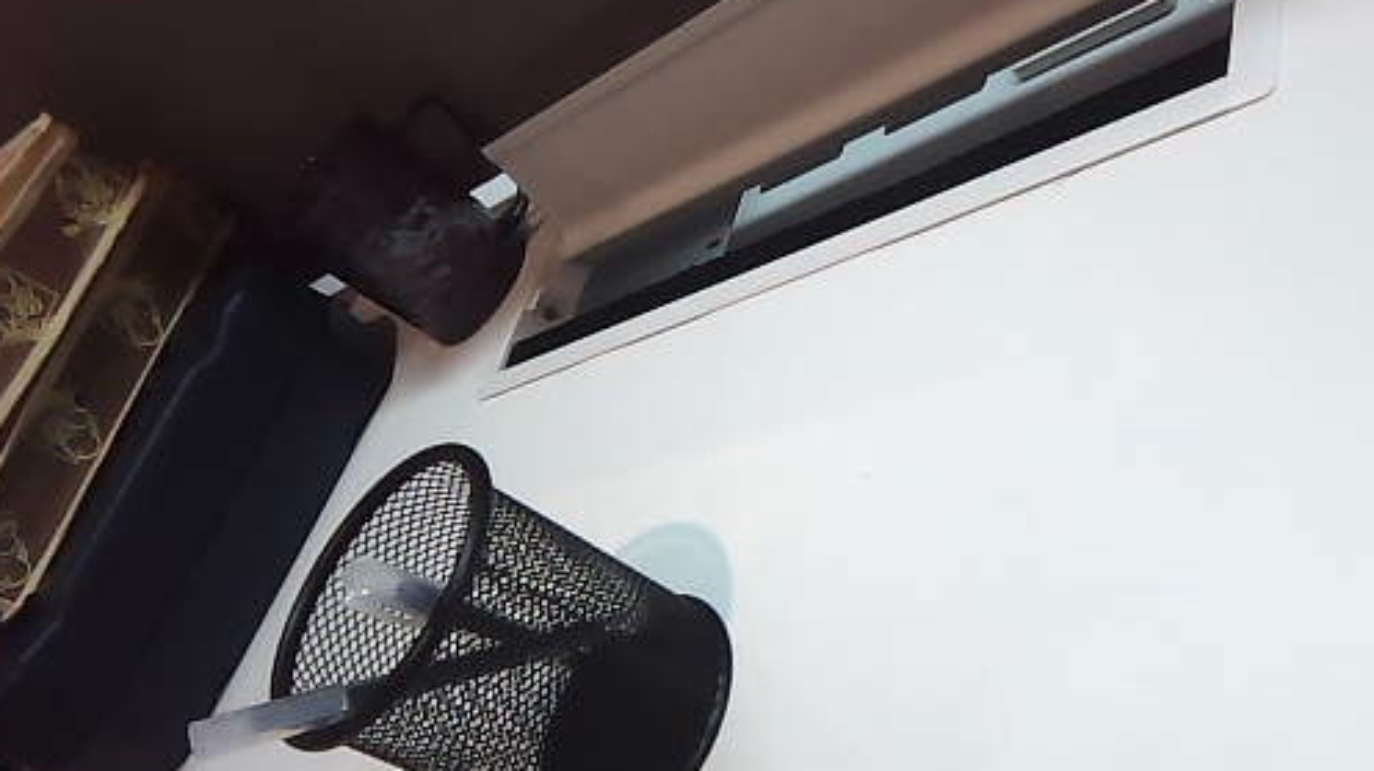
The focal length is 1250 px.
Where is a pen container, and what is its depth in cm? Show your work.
Pixel: (523, 670)
Endpoints: (310, 572), (720, 713)
Size in the image = √((720 − 310)² + (713 − 572)²) = 434 px
Actual size ≈ 12.8 cm
Distance from the camera = focal length × actual size ÷ size in the image = 1250 × 12.8 ÷ 434 = 36.9 cm
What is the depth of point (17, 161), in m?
0.636
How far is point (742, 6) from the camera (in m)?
0.504
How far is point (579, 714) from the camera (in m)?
0.352
